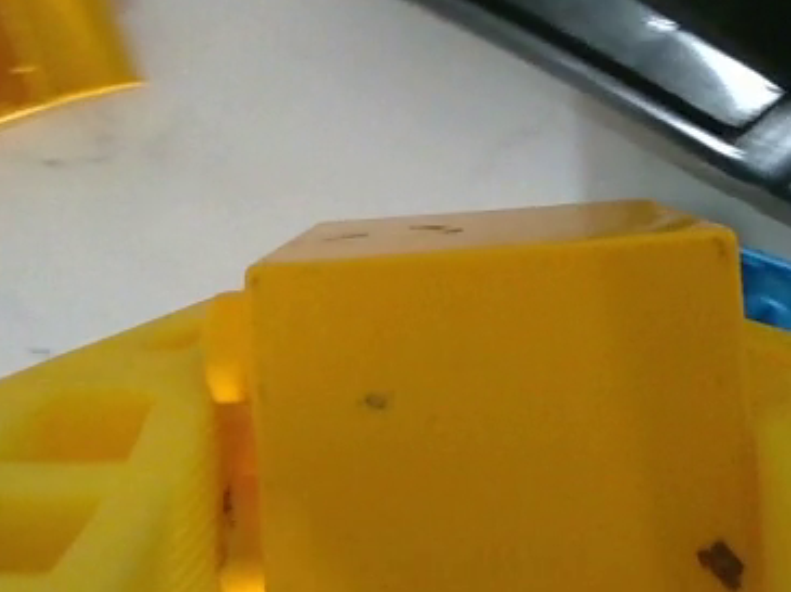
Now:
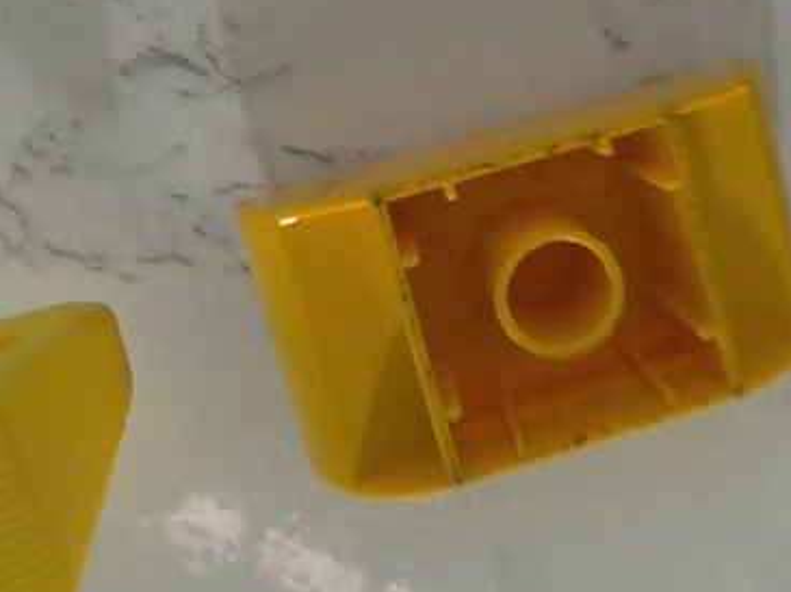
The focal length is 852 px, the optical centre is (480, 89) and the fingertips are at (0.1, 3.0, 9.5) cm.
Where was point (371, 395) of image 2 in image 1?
out of view
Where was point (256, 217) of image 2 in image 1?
out of view
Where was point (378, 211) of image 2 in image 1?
out of view
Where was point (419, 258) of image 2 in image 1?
out of view
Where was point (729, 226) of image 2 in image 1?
[45, 15]
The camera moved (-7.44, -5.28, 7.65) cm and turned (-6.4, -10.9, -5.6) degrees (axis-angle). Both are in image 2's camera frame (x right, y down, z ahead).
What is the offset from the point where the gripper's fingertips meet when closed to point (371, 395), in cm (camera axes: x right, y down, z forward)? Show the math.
Same point in image 1: out of view, so can't triangulate
Depth by eye ≈ 8.6 cm
Right of the camera = (x − centre x) × depth ÷ focal length = (371 − 480) × 8.6 ÷ 852 = -1.1 cm
Down from the camera = (y − centre y) × depth ÷ focal length = (395 − 89) × 8.6 ÷ 852 = 3.1 cm
Offset = (right, down, depth) − fingertips = (-1.1, 3.1, 8.6) − (0.1, 3.0, 9.5) = (-1.2, 0.1, -0.9) cm
Would the fingertips close on that exact spot? yes
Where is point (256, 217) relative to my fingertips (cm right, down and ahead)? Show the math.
Same point in image 1: out of view, so can't triangulate
Depth by eye ≈ 8.9 cm
Right of the camera = (x − centre x) × depth ÷ focal length = (256 − 480) × 8.9 ÷ 852 = -2.3 cm
Down from the camera = (y − centre y) × depth ÷ focal length = (217 − 89) × 8.9 ÷ 852 = 1.3 cm
Offset = (right, down, depth) − fingertips = (-2.3, 1.3, 8.9) − (0.1, 3.0, 9.5) = (-2.4, -1.7, -0.6) cm
Would the fingertips close on that exact spot? maybe
